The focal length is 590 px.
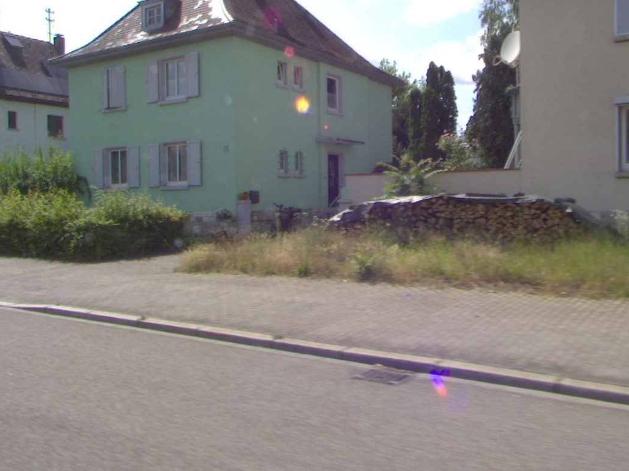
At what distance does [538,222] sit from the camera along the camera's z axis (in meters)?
11.5

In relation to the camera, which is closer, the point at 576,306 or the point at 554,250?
the point at 576,306

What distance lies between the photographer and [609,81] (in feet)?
43.1

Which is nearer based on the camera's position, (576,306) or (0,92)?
(576,306)

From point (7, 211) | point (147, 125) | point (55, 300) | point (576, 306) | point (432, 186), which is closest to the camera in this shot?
point (576, 306)

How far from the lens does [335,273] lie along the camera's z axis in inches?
440

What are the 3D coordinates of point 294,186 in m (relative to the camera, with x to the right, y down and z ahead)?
(-0.73, -1.78, 22.66)

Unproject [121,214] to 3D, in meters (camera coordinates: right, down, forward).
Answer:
(-5.08, -0.57, 16.20)

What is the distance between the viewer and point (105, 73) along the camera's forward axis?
23660 mm

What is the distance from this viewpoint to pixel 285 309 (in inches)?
327

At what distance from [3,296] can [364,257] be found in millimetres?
6225

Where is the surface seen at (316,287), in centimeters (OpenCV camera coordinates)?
(5, 84, 1011)

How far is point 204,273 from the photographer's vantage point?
12.5 metres

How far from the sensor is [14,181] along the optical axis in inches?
953

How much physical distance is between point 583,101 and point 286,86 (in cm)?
1153

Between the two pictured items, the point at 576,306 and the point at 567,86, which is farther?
the point at 567,86

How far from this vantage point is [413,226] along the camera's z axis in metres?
13.1

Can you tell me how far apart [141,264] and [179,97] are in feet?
30.3

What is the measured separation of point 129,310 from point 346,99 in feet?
59.6

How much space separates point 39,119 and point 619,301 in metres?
33.5

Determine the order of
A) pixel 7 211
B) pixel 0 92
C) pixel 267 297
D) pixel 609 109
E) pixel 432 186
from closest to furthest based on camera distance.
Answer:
pixel 267 297, pixel 609 109, pixel 432 186, pixel 7 211, pixel 0 92

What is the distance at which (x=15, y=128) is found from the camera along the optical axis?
33.3m

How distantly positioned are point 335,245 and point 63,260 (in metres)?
7.61
